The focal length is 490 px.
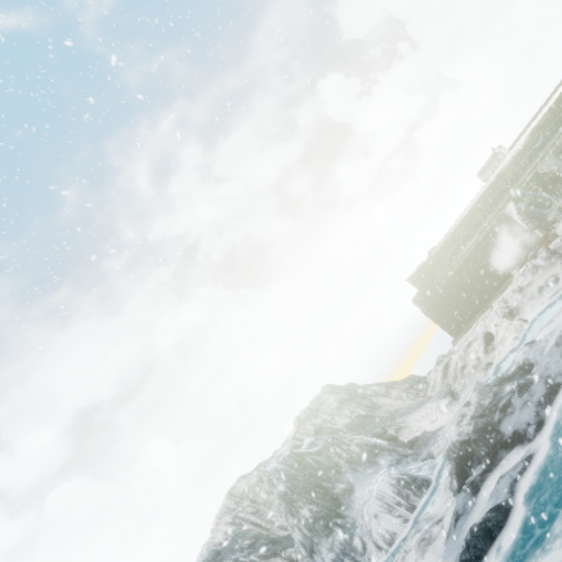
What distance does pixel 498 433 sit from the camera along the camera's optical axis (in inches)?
559

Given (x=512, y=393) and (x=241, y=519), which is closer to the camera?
(x=512, y=393)

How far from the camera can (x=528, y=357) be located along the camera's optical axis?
1725 centimetres

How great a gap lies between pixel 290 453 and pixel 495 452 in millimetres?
14395

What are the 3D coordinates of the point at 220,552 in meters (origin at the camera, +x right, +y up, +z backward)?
(-2.53, -12.62, -25.29)

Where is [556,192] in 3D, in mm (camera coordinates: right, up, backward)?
(18430, 5871, -29908)

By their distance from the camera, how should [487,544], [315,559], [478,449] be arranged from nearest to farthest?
[487,544], [478,449], [315,559]

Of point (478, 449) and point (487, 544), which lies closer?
point (487, 544)

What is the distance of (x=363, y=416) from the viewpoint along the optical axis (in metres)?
28.3

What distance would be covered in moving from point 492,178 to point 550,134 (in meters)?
7.06

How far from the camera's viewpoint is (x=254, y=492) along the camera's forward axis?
27.9 meters

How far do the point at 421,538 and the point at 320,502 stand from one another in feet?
28.0

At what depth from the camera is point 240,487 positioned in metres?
28.9

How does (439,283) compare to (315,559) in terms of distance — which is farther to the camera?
(439,283)

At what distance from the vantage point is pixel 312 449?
27.1 m

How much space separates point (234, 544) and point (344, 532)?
7.06 m

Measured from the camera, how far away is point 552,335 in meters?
16.8

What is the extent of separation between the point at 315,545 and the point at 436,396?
892 centimetres

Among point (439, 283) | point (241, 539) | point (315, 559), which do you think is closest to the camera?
point (315, 559)

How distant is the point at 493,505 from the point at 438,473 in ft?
23.1

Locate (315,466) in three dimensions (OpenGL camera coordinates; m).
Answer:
(1.97, -9.00, -25.30)

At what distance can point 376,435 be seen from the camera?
25.5 meters

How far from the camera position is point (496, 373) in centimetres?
2088
